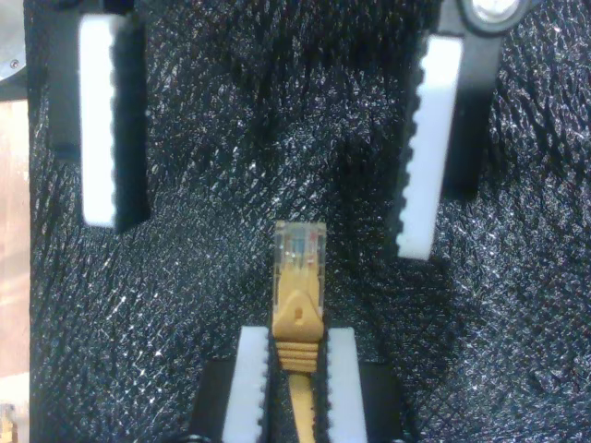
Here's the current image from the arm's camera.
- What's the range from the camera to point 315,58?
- 0.373m
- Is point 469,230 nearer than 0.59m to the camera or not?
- yes
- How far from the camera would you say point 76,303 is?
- 0.394m
